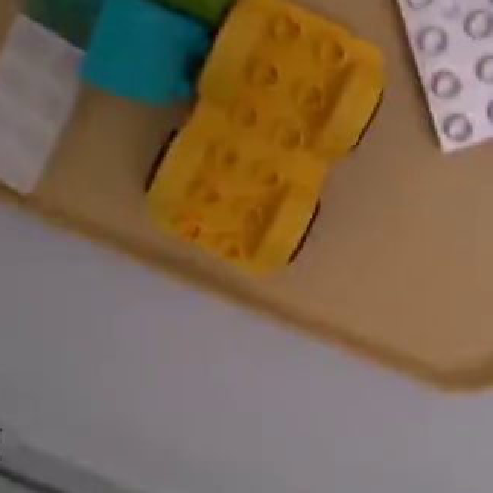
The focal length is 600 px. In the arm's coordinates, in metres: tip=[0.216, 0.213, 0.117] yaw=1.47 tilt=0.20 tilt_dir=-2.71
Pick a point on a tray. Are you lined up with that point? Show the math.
Tray: at (431, 302)
Spot straight below the gripper: (310, 200)
Offset right in the image ≈ 0.050 m
Offset up in the image ≈ -0.052 m
Image right, in the arm's axes = (cos(yaw), sin(yaw)) = (cos(1.47), sin(1.47)) = (0.101, 0.995)
Image up, in the arm's axes = (-sin(yaw), cos(yaw)) = (-0.995, 0.101)
Move = offset right * image right + offset up * image up = 0.050 * (0.101, 0.995) + (-0.052) * (-0.995, 0.101) = (0.057, 0.044) m
Goal = tip + move = (0.216, 0.213) + (0.057, 0.044) = (0.273, 0.257) m
Length of the move = sqrt(0.057^2 + 0.044^2) = 0.072 m
Lined up (within 0.02 m)? 0.072 >= 0.02, so no
